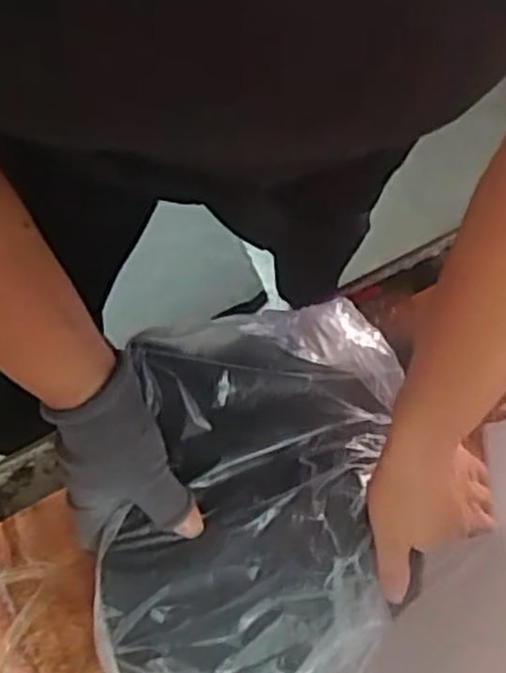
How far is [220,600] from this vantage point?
453 mm

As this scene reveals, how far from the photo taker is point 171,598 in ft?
1.499

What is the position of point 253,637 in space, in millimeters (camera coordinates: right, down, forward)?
(3, 171, 436)

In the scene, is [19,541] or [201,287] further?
[201,287]

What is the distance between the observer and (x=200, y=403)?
0.487 meters

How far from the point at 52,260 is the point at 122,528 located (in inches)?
6.46

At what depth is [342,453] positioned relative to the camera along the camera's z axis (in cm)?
48.1

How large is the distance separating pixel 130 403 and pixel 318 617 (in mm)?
164

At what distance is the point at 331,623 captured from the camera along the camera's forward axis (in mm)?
436

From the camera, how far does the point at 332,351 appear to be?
19.25 inches

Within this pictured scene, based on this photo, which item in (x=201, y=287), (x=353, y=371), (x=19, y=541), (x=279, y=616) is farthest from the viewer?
(x=201, y=287)

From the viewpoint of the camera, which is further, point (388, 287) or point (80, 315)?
point (388, 287)

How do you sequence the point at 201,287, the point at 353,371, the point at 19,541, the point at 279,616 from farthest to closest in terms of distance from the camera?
the point at 201,287
the point at 19,541
the point at 353,371
the point at 279,616

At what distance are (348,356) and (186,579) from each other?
166 millimetres

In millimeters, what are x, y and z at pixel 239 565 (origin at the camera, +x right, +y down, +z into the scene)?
(-5, 135, 453)

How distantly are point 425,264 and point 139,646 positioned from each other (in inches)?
13.03

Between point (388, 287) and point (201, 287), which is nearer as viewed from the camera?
point (388, 287)

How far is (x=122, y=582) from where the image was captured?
46.2 centimetres

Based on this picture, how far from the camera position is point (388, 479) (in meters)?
0.417

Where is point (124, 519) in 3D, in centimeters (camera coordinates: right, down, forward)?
(-7.3, 10.9, 46.8)

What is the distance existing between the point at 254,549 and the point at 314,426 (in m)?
0.083

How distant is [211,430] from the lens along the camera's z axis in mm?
482

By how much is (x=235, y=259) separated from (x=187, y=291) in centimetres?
9.8
